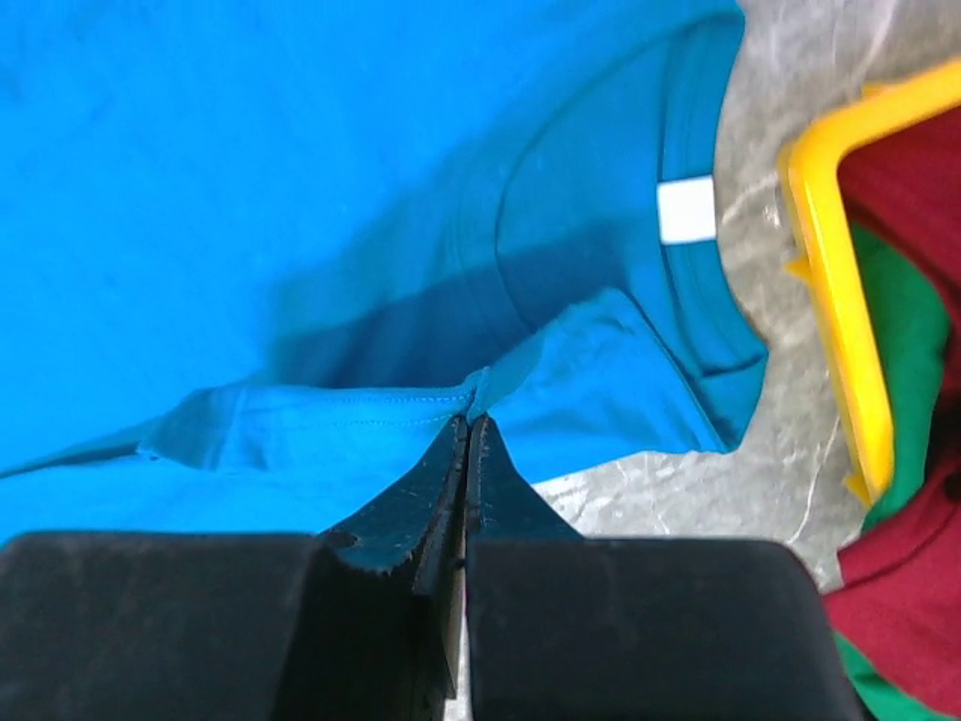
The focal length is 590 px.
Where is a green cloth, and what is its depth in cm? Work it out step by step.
Pixel: (909, 316)
Edge pixels: (900, 254), (909, 500)
Span in pixels = √((909 - 900)² + (500 - 254)²) = 246 px
Physical span ≈ 9.8 cm
Distance = focal length × physical span / span in pixels = 590 × 9.8 / 246 = 23.5 cm
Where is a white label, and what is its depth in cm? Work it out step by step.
Pixel: (685, 202)
Edge pixels: (684, 181), (690, 242)
Span in pixels = √((690 - 684)² + (242 - 181)²) = 61 px
Physical span ≈ 2.7 cm
Distance = focal length × physical span / span in pixels = 590 × 2.7 / 61 = 26.1 cm
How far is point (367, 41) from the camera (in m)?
0.242
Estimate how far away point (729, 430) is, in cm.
30.1
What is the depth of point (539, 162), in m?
0.259
